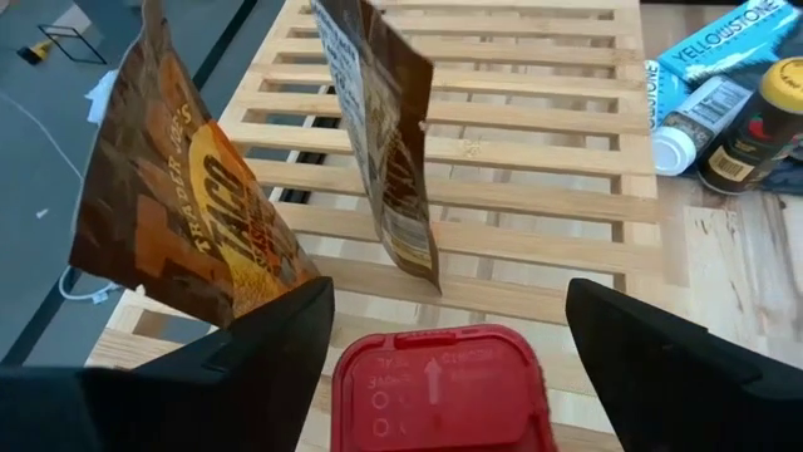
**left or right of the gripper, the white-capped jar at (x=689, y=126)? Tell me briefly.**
Should be right.

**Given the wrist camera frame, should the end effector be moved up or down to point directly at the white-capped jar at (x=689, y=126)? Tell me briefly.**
Up in the wrist-cam view.

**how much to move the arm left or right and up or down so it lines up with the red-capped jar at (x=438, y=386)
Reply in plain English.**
Needs 0.3cm left and 0.4cm down to point at the red-capped jar at (x=438, y=386).

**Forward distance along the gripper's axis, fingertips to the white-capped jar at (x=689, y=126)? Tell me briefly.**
26.8cm.

